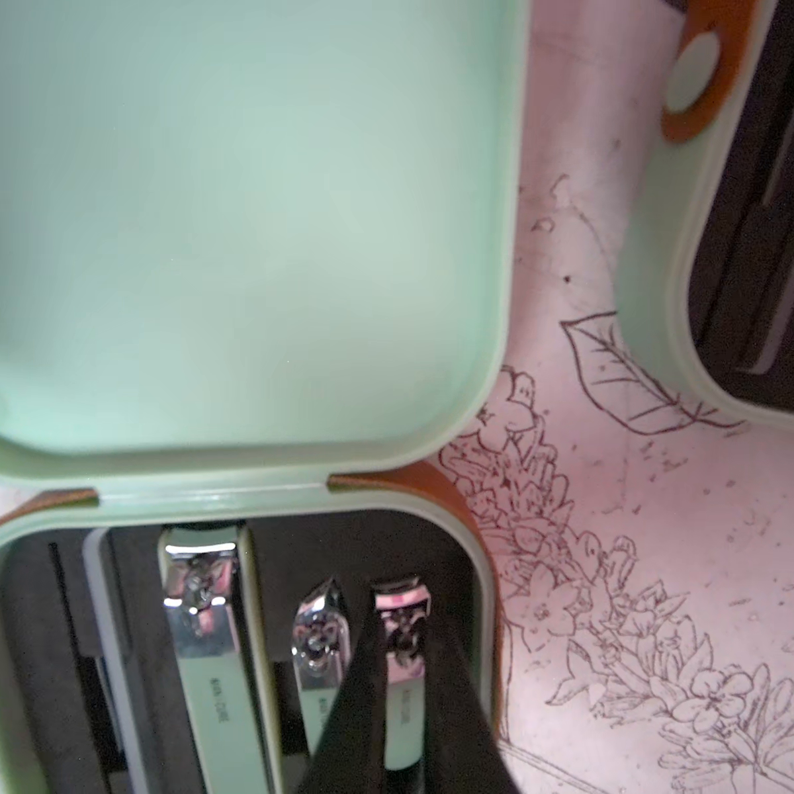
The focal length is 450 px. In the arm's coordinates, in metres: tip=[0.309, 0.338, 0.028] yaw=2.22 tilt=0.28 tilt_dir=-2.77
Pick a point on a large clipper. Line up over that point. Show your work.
Large clipper: at (208, 653)
Spot straight below the gripper: (405, 626)
Gap right in the image ≈ -0.043 m
Gap up in the image ≈ -0.002 m
Image right, in the arm's axes = (cos(yaw), sin(yaw)) = (cos(2.22), sin(2.22)) = (-0.605, 0.797)
Image up, in the arm's axes = (-sin(yaw), cos(yaw)) = (-0.797, -0.605)
Move = gap right × image right + gap up × image up = -0.043 × (-0.605, 0.797) + (-0.002) × (-0.797, -0.605) = (0.028, -0.033) m
Target = tip + move = (0.309, 0.338) + (0.028, -0.033) = (0.337, 0.305) m
Length of the move = √(0.028² + (-0.033)²) = 0.043 m
Lined up already (within 0.02 m)? 0.043 ≥ 0.02, so no
